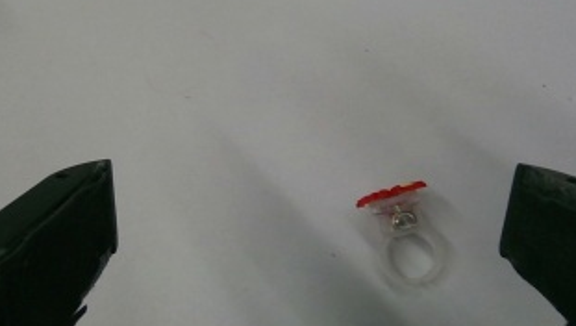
estimated 3D distance, the spot at column 354, row 136 to the spot at column 328, row 49 ... 2 inches.
the spot at column 354, row 136 distance from viewpoint ... 6 inches.
the spot at column 202, row 12–the spot at column 245, row 78 distance ... 2 inches.
